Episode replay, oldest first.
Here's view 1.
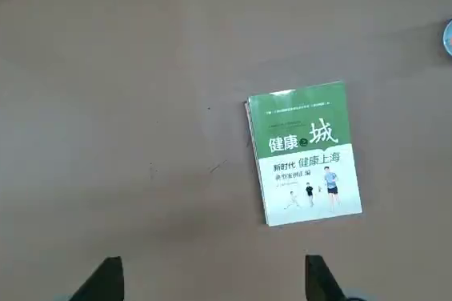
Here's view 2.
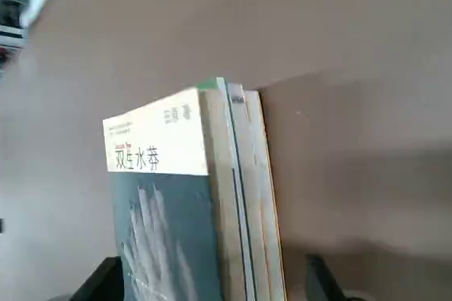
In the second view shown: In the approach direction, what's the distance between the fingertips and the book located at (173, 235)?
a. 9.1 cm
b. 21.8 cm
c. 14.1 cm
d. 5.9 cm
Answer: d
